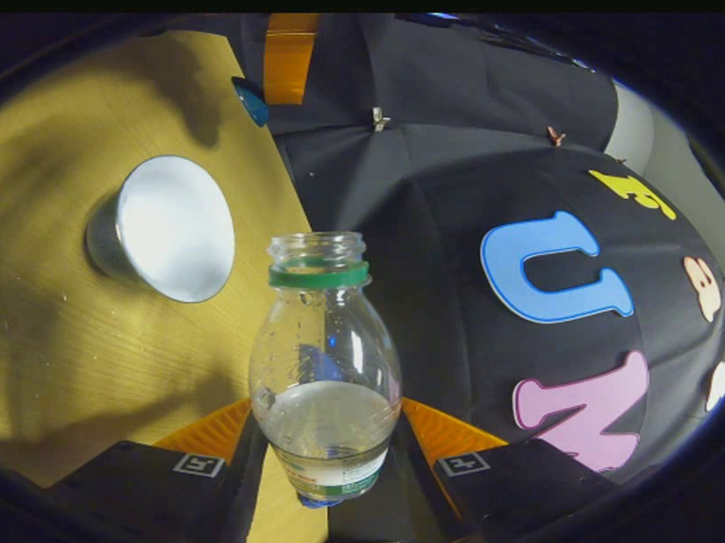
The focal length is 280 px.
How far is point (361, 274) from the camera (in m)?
0.087
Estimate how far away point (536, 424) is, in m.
0.363
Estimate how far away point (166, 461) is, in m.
0.063
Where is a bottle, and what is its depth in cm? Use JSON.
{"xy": [323, 357], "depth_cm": 8.8}
